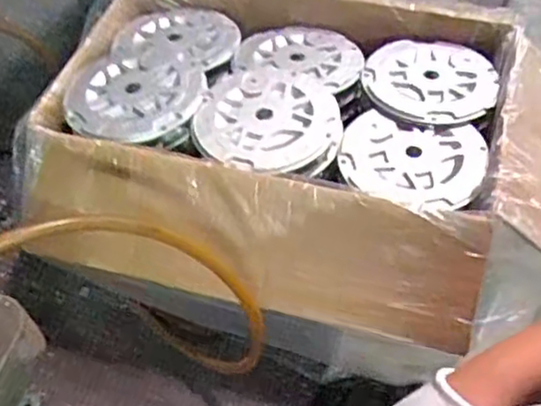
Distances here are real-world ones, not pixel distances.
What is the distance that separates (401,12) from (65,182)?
0.389 metres

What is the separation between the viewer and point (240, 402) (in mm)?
673

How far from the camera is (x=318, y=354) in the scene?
0.619 meters

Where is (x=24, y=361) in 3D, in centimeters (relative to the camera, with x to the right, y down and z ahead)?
(-14.3, 9.2, 38.8)

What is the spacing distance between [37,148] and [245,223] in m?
0.208

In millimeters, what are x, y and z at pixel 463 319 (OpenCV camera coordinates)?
(165, 100, 548)

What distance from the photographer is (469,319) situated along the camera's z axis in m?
0.548

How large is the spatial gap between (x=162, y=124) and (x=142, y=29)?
171 millimetres

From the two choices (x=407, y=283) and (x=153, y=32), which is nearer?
(x=407, y=283)

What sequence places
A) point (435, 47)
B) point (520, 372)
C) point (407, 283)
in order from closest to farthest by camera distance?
point (520, 372) < point (407, 283) < point (435, 47)

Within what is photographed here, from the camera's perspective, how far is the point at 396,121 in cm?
62.3

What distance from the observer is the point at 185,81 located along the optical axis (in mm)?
658

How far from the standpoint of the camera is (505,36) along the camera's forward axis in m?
0.658

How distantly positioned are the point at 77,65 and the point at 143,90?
71mm

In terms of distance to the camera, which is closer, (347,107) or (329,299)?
(329,299)

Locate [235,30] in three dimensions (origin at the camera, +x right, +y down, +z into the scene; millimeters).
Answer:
(-39, -192, 734)

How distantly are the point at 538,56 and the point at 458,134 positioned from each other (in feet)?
0.470

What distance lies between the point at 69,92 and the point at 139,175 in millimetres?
119

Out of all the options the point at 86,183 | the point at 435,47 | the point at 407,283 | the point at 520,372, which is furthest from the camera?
the point at 435,47

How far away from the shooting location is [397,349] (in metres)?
0.578

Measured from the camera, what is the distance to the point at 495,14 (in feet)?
2.218

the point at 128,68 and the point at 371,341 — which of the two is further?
the point at 128,68

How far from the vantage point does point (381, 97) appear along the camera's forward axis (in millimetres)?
639
